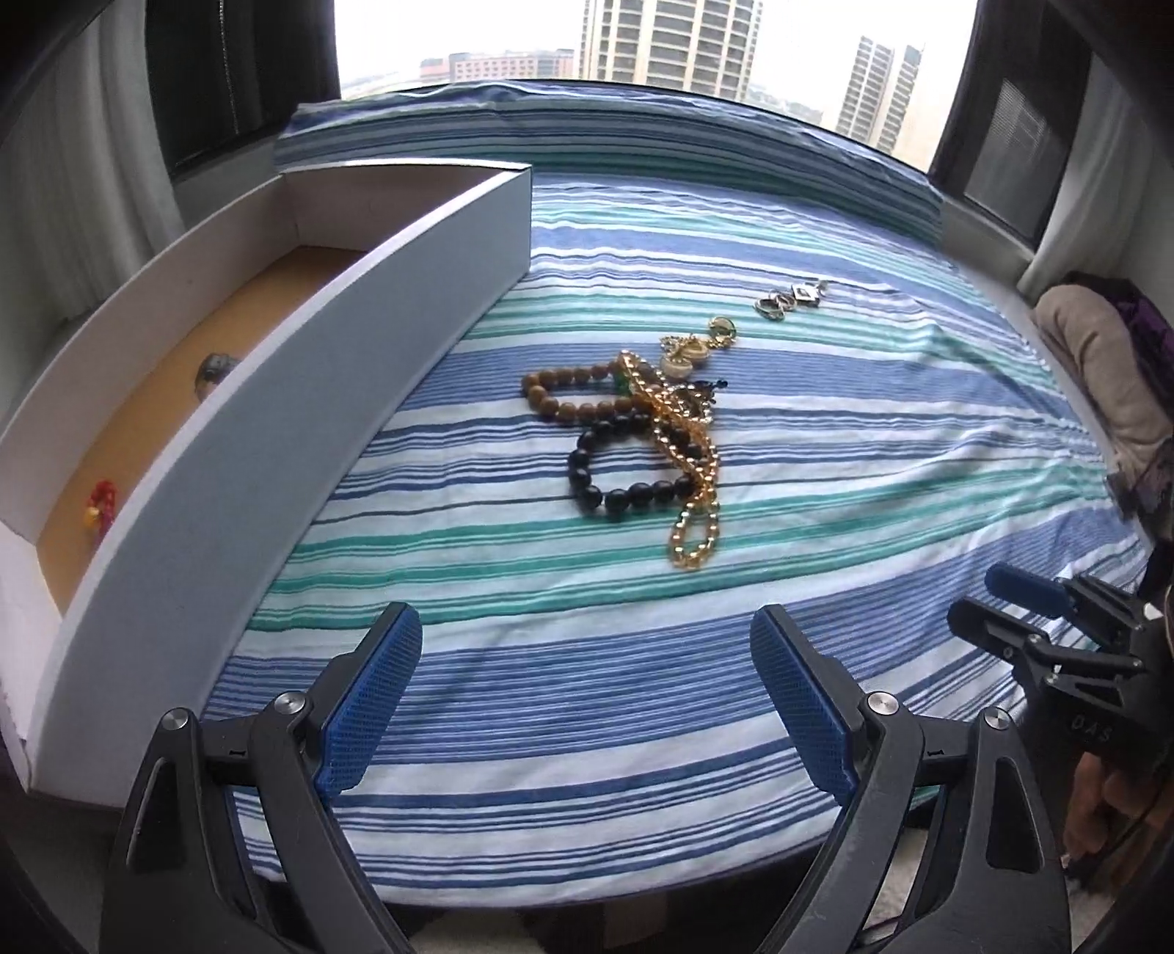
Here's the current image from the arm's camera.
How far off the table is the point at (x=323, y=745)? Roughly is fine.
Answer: 13 cm.
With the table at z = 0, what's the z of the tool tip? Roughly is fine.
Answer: 8 cm.
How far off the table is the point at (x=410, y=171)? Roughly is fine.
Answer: 9 cm.
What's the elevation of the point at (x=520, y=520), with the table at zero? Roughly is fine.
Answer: 0 cm.
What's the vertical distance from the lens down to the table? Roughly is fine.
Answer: 21 cm.
